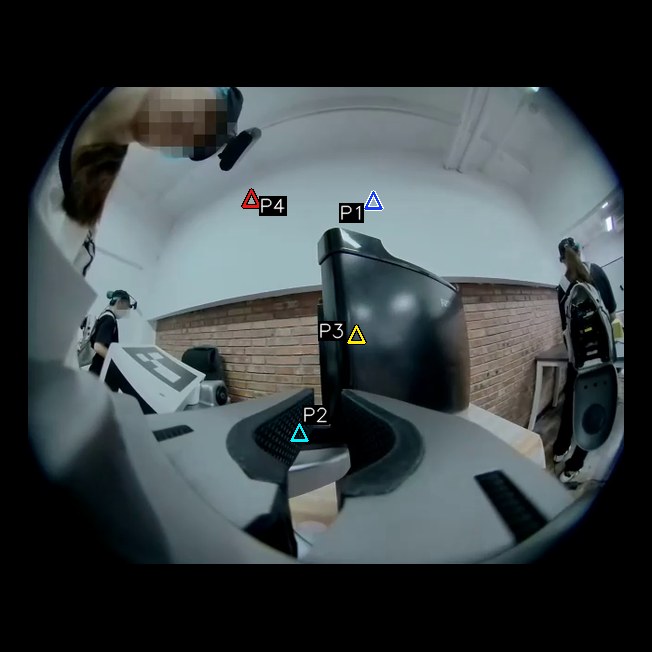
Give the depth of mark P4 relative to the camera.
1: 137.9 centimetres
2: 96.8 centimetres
2
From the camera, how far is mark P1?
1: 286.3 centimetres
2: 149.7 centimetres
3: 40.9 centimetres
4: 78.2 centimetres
4
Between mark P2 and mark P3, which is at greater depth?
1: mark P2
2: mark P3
2
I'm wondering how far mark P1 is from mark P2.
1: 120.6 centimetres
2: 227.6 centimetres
1
